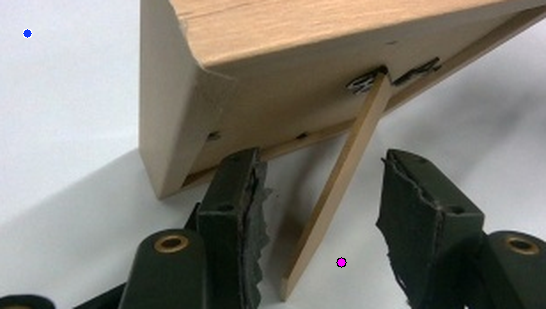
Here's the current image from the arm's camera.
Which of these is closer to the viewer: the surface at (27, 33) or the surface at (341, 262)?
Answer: The surface at (341, 262), it seems.
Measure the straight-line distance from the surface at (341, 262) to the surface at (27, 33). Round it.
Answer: My estimate is 21cm.
